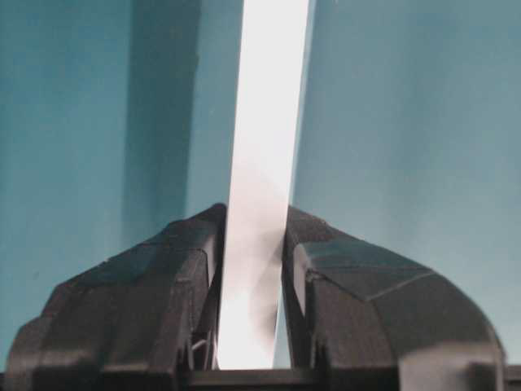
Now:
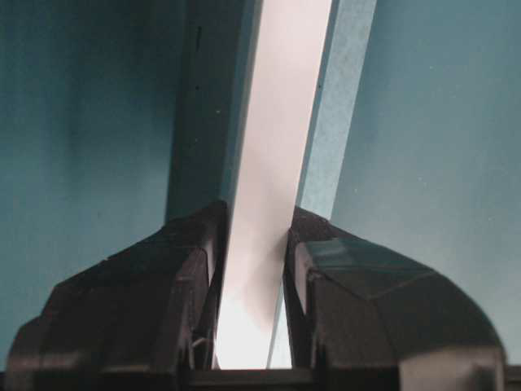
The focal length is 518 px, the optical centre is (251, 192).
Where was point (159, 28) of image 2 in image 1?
[172, 57]
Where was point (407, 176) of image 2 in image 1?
[344, 148]
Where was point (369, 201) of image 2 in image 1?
[321, 167]
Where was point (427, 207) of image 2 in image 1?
[362, 169]
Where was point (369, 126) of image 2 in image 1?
[314, 114]
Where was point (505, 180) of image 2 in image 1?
[413, 147]
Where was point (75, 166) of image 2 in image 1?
[118, 152]
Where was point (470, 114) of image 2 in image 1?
[381, 102]
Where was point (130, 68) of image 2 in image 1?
[154, 84]
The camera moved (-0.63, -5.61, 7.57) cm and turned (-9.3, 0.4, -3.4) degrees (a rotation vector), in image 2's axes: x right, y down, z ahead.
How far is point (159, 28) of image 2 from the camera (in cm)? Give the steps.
Same point in image 1: (172, 57)
Lens distortion: small
Without the rotation = (172, 57) rotated by (9.3, -0.4, 3.4) degrees = (175, -43)
Shift in y = -43 − 28 = -71 px
Pixels from centre = -43 − 192 = -235 px
Depth = (focal length × move down − pixels from centre × move ahead) / shift = (518 × (-5.61) − (-235) × 7.57) / (-71) = (-2905.98 − (-1778.95)) / (-71) = -1127.03 / (-71) = 15.9 cm
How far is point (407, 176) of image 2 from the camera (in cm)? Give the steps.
Same point in image 1: (344, 148)
Lens distortion: small
Without the rotation = (344, 148) rotated by (9.3, -0.4, 3.4) degrees = (348, 67)
Shift in y = 67 − 176 = -109 px
Pixels from centre = 67 − 192 = -125 px
Depth = (focal length × move down − pixels from centre × move ahead) / shift = (518 × (-5.61) − (-125) × 7.57) / (-109) = (-2905.98 − (-946.25)) / (-109) = -1959.73 / (-109) = 18.0 cm
